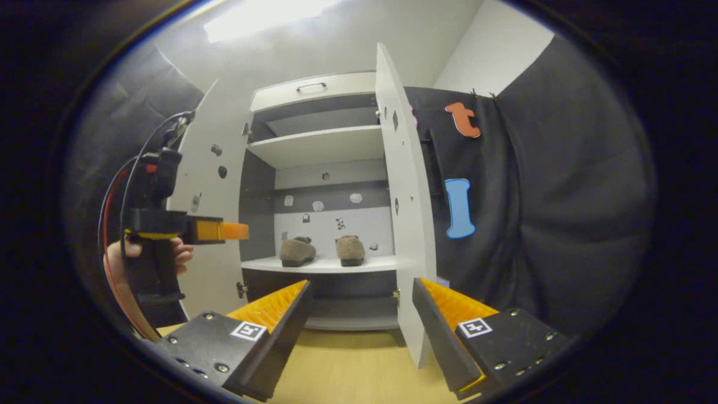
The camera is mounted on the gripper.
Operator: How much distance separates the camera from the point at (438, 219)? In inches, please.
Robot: approximately 32.5 in
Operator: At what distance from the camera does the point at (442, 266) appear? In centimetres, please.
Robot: approximately 79.8 cm
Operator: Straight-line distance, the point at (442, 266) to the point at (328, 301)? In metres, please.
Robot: approximately 0.544 m
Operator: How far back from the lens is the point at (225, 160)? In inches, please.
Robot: approximately 17.9 in
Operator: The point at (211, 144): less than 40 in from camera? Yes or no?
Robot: yes
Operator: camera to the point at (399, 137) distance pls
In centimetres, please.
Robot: approximately 31.7 cm
